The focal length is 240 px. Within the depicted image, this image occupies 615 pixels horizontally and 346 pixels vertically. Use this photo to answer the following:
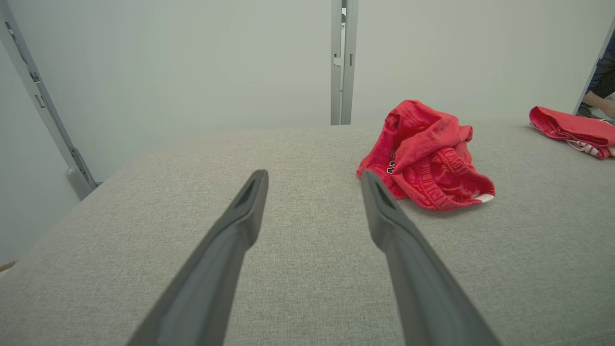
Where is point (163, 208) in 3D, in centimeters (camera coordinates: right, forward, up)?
(-19.3, 31.1, -5.9)

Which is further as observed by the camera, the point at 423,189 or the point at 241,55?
the point at 241,55

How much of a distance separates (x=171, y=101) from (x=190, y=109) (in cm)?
6.5

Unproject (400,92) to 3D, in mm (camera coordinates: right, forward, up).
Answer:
(340, 848, 261)

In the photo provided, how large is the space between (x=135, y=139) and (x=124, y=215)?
2.378ft

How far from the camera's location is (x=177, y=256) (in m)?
0.247

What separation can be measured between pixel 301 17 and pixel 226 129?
1.511 feet

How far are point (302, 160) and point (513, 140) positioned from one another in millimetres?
421

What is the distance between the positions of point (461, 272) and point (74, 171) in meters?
0.999

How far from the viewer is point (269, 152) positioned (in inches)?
16.95

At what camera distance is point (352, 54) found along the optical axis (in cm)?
77.7

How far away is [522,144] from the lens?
42.9 centimetres

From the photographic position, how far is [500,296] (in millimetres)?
207

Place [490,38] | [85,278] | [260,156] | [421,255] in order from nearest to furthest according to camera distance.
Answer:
1. [421,255]
2. [85,278]
3. [260,156]
4. [490,38]

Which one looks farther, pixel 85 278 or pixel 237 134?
pixel 237 134

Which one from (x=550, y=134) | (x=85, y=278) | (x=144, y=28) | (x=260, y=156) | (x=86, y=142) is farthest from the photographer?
(x=86, y=142)

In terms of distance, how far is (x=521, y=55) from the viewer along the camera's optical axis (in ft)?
2.640

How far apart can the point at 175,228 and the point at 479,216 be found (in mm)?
367

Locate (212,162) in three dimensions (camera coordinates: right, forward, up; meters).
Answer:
(-0.166, 0.408, 0.003)

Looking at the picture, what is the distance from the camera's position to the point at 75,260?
246mm

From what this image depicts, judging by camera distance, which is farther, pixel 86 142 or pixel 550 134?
pixel 86 142

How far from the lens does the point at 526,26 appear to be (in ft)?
2.482

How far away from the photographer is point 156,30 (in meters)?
0.708
